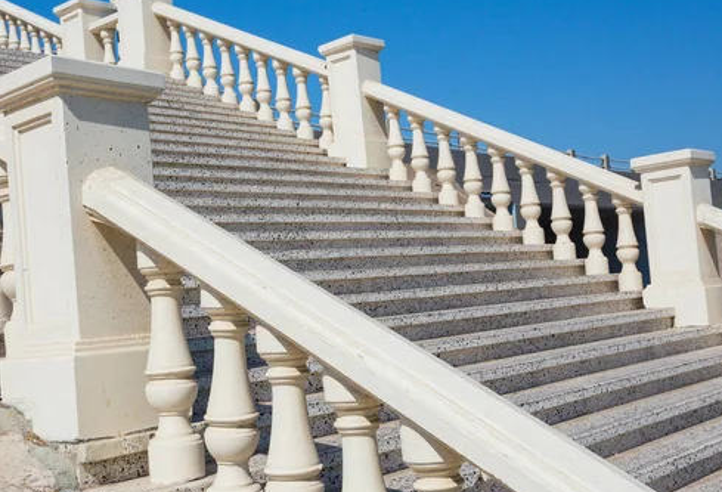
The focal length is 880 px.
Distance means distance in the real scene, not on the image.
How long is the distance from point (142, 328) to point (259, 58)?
6.80 meters

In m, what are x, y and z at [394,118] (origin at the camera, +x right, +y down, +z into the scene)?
(0.33, -1.23, 8.56)

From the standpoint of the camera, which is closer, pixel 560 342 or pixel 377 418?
pixel 377 418

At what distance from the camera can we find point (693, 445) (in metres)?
4.57

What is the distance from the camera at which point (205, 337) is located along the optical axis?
14.6 feet

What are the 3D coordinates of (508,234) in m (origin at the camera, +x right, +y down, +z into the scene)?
(1.29, -0.10, 7.75)

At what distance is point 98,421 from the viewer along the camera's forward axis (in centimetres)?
312

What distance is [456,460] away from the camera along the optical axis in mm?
2228

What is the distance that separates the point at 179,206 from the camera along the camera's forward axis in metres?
3.03

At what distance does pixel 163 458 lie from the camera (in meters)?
3.02

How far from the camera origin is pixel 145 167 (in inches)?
134

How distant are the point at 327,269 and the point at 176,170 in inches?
61.1

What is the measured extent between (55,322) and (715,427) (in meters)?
3.68

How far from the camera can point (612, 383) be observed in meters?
5.14

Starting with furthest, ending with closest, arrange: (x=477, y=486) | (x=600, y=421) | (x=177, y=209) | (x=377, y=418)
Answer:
(x=600, y=421) > (x=477, y=486) > (x=177, y=209) > (x=377, y=418)

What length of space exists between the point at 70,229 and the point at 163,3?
25.8ft

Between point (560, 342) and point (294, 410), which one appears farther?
point (560, 342)

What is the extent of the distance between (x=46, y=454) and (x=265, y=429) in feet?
3.13

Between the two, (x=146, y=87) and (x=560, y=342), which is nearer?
(x=146, y=87)

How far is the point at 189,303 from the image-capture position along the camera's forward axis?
480cm

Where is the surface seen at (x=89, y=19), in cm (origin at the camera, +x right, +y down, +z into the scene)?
(-332, -276, 1083)

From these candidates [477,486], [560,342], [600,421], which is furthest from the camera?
[560,342]

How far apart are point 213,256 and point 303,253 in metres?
3.08
